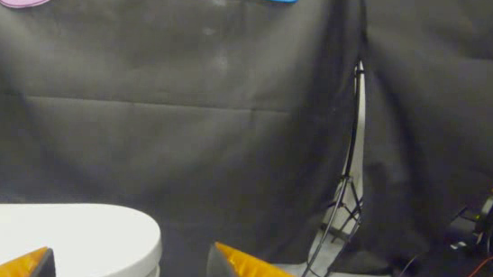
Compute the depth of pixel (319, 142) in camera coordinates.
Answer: It's about 38.8 inches away.
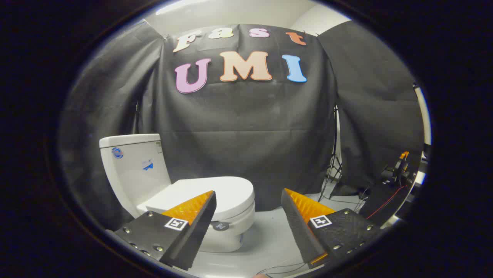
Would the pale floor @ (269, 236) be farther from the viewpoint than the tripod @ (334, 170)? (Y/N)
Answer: N.
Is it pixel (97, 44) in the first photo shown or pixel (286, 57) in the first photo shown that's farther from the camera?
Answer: pixel (286, 57) in the first photo shown
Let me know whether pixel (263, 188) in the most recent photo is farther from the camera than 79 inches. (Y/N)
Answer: N.
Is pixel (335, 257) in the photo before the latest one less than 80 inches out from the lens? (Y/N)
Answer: Y.
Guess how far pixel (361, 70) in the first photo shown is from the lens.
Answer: The camera is 40.6 inches from pixel (361, 70) in the first photo shown.
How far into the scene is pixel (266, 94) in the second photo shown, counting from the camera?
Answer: Pixel (266, 94) in the second photo shown sits about 31.1 inches away.
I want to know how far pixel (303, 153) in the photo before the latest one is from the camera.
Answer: 38.0 inches, roughly.
